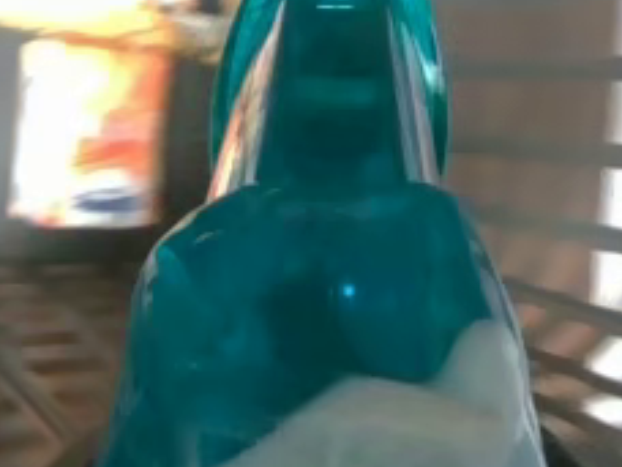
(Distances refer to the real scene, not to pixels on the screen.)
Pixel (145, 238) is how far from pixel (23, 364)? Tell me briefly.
Straight-line distance, pixel (23, 364) to pixel (145, 238): 5.2in.
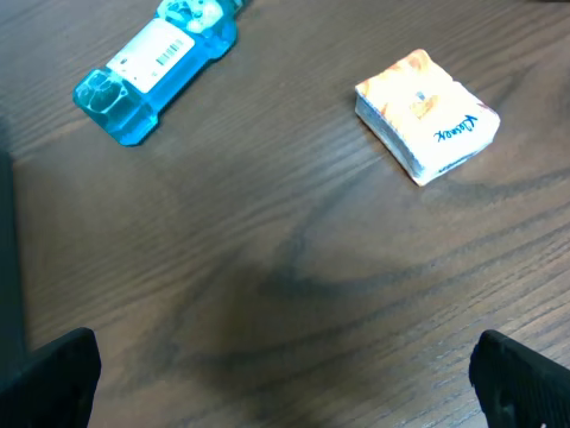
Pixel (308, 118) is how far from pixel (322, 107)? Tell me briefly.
Straight-line distance, pixel (322, 107) to pixel (308, 118): 0.5in.
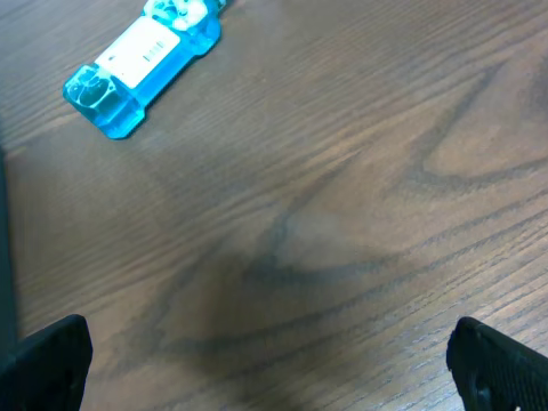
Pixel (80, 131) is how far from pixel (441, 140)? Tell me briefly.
Straight-line distance, pixel (441, 140) to pixel (80, 131): 11.2in.
